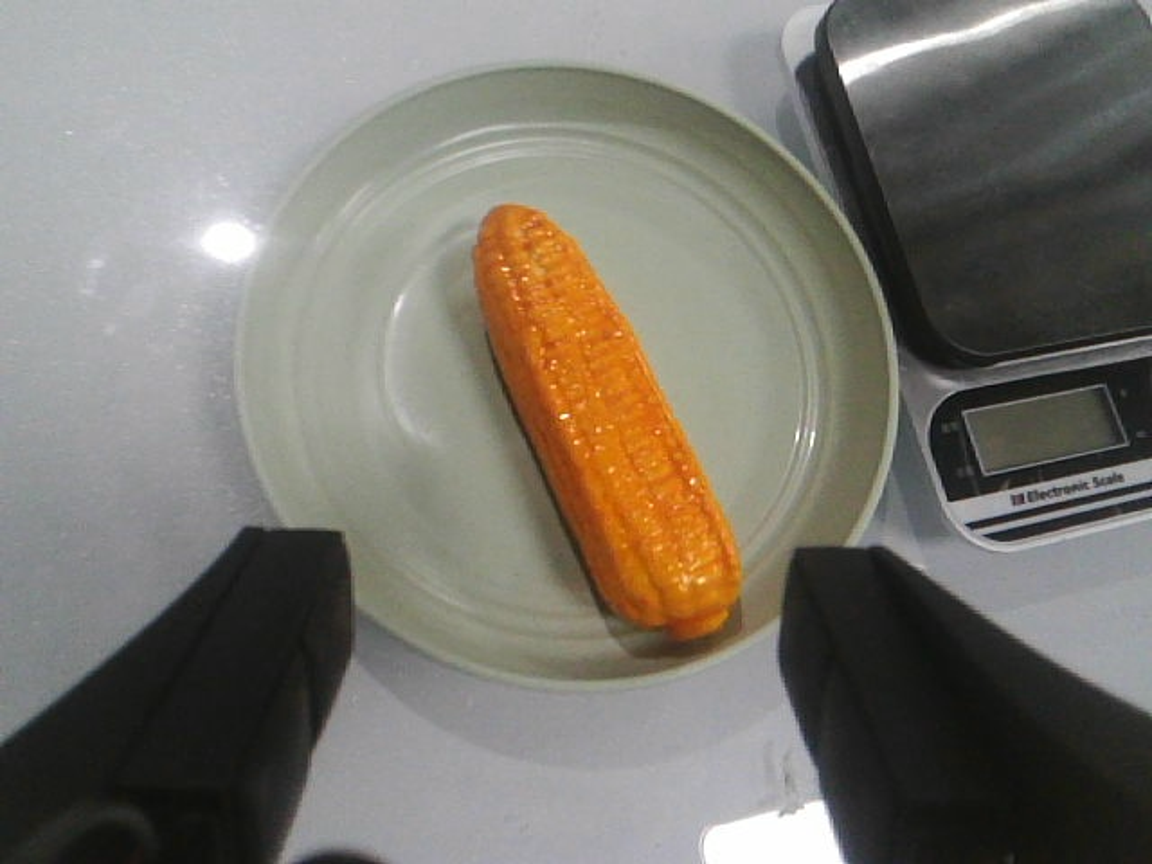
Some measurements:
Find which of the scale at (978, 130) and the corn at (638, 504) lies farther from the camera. the scale
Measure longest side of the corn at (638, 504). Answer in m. about 0.137 meters
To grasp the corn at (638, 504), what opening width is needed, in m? about 0.041 meters
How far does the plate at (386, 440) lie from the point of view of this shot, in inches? about 10.5 inches
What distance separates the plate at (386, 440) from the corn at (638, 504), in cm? about 8.2 centimeters
